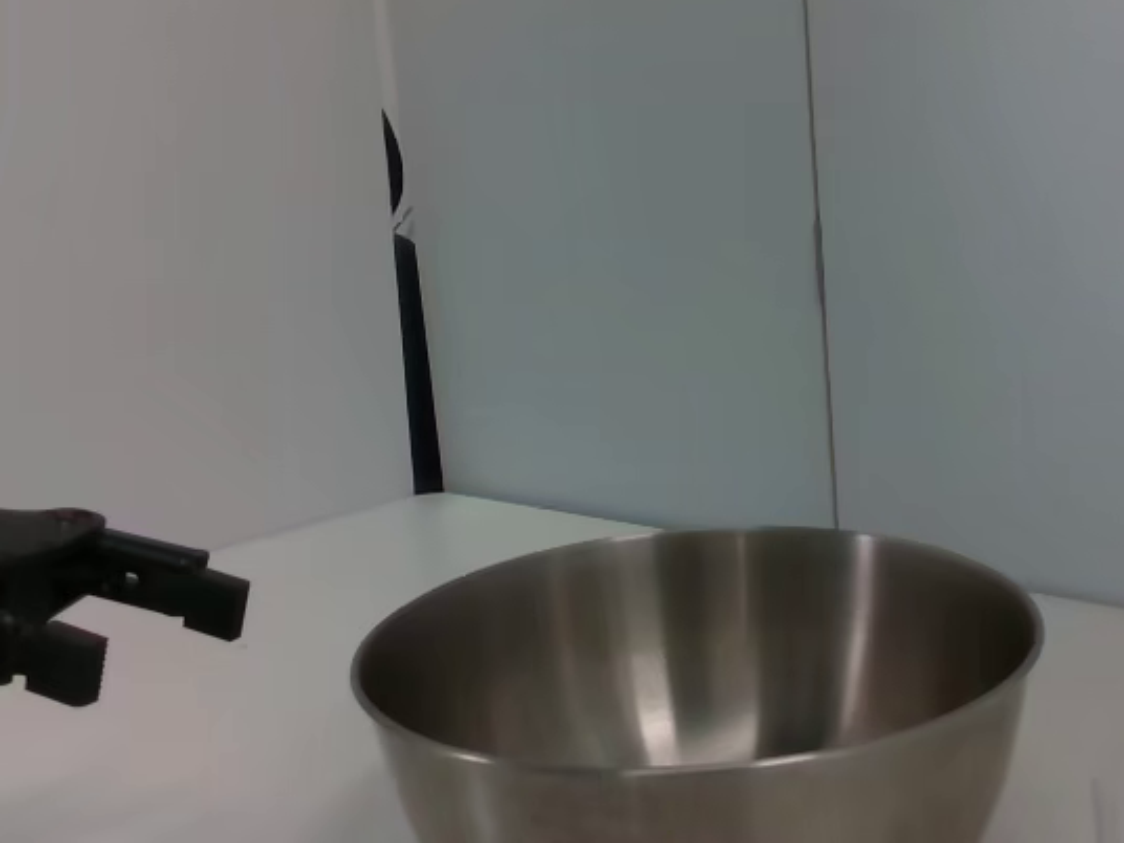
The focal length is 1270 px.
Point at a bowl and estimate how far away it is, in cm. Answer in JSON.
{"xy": [703, 678], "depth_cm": 52.4}
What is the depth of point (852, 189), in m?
0.736
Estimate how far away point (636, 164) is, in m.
0.844
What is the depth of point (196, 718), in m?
0.625
